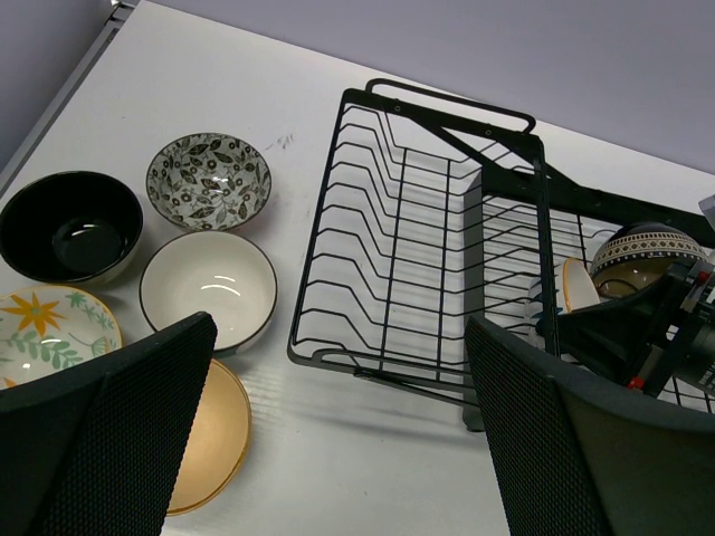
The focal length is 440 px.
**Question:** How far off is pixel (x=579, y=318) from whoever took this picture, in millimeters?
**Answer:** 353 millimeters

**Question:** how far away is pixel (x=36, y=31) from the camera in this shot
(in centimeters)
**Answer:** 48.9 centimeters

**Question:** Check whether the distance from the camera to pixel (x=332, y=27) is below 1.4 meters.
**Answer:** yes

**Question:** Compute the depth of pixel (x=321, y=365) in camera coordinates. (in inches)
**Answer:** 12.0 inches

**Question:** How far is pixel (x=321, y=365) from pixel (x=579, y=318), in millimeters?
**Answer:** 213 millimeters

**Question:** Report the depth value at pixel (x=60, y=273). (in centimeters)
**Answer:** 39.4 centimeters

